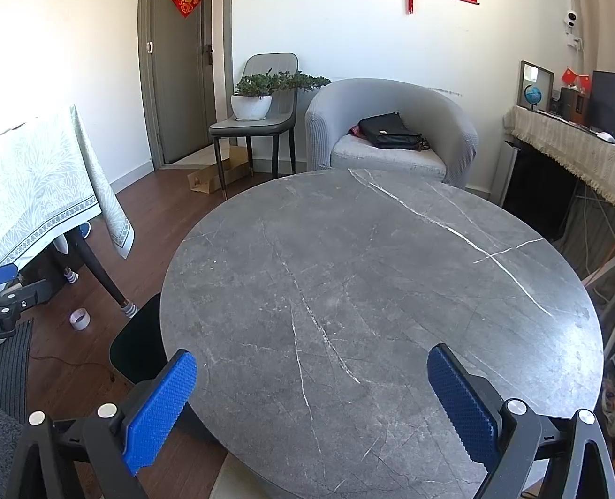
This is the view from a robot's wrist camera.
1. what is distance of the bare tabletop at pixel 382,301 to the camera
22.7 centimetres.
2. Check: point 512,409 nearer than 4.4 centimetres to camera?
Nope.
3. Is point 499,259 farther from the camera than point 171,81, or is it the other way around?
Point 171,81.
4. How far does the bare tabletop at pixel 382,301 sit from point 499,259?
16.7 centimetres.
